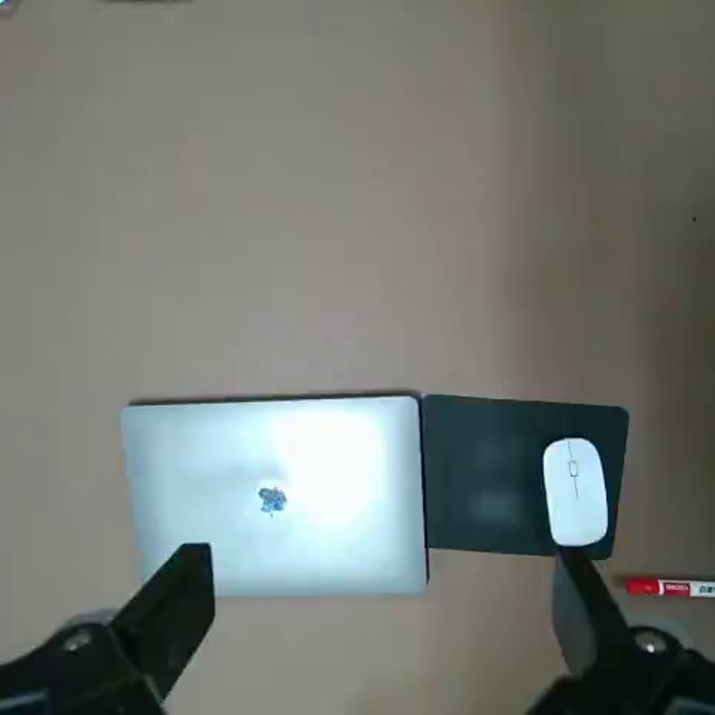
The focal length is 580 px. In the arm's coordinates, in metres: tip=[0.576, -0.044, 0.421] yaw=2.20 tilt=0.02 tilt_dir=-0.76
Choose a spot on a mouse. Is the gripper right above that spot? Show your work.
Mouse: pixel (575, 492)
Spot straight below the gripper: (425, 361)
Gap right in the image ≈ 0.147 m
Gap up in the image ≈ -0.126 m
Image right, in the arm's axes = (cos(yaw), sin(yaw)) = (cos(2.20), sin(2.20)) = (-0.589, 0.808)
Image up, in the arm's axes = (-sin(yaw), cos(yaw)) = (-0.808, -0.589)
Move = gap right × image right + gap up × image up = 0.147 × (-0.589, 0.808) + (-0.126) × (-0.808, -0.589) = (0.015, 0.193) m
New position = tip + move = (0.576, -0.044) + (0.015, 0.193) = (0.591, 0.149) m
Distance to move = √(0.015² + 0.193²) = 0.194 m
Lined up (within 0.02 m)? 0.194 ≥ 0.02, so no
